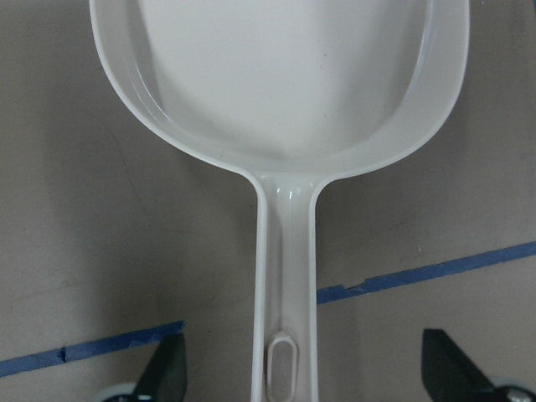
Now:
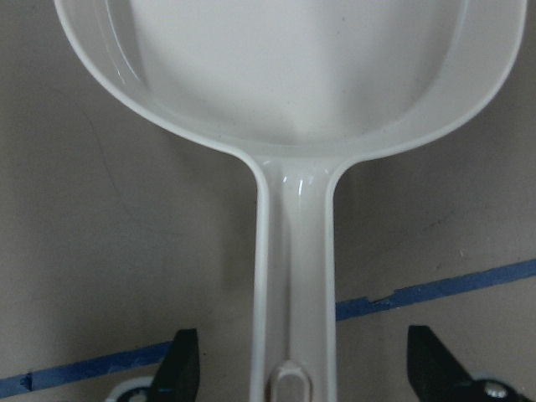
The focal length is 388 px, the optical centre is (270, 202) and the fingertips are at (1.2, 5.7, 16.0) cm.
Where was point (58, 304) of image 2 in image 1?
[87, 290]
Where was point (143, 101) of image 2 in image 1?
[161, 123]
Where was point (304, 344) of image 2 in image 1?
[292, 319]
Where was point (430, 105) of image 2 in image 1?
[394, 130]
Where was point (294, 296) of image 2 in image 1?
[284, 283]
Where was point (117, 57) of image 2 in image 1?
[138, 84]
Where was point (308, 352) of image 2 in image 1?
[296, 326]
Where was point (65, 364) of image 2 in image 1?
[93, 340]
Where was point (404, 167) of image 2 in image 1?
[374, 176]
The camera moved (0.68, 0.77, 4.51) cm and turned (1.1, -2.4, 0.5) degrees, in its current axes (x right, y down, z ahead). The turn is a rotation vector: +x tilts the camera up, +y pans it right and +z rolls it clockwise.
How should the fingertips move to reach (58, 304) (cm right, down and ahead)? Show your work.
In image 1: (87, 290)
Lens distortion: small
Without the rotation = (87, 290) rotated by (-1.1, 2.4, -0.5) degrees = (107, 298)
Disparity in x = 107 - 58 = 49 px
Pixels from centre = 107 - 270 = -163 px
Depth = (focal length × move right - pixels from centre × move ahead) / disparity = (388 × 0.68 - (-163) × 4.51) / 49 = (263.84 - (-735.13)) / 49 = 998.97 / 49 = 20.4 cm
Right of the camera = (x - centre x) × depth / focal length = (58 - 270) × 20.4 / 388 = -11.1 cm
Down from the camera = (y - centre y) × depth / focal length = (304 - 202) × 20.4 / 388 = 5.4 cm
Offset = (right, down, depth) - fingertips = (-11.1, 5.4, 20.4) - (1.2, 5.7, 16.0) = (-12.3, -0.3, 4.4) cm
If I closed now, would that point be between the fingertips? no
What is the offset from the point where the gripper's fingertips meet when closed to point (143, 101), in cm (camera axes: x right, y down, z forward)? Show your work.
In image 1: (161, 123)
Lens distortion: small
Without the rotation = (161, 123) rotated by (-1.1, 2.4, -0.5) degrees = (178, 132)
Disparity in x = 178 - 143 = 35 px
Pixels from centre = 178 - 270 = -92 px
Depth = (focal length × move right - pixels from centre × move ahead) / disparity = (388 × 0.68 - (-92) × 4.51) / 35 = (263.84 - (-414.92)) / 35 = 678.76 / 35 = 19.4 cm
Right of the camera = (x - centre x) × depth / focal length = (143 - 270) × 19.4 / 388 = -6.3 cm
Down from the camera = (y - centre y) × depth / focal length = (101 - 202) × 19.4 / 388 = -5.0 cm
Offset = (right, down, depth) - fingertips = (-6.3, -5.0, 19.4) - (1.2, 5.7, 16.0) = (-7.5, -10.7, 3.4) cm
If I closed now, would that point be between the fingertips? no
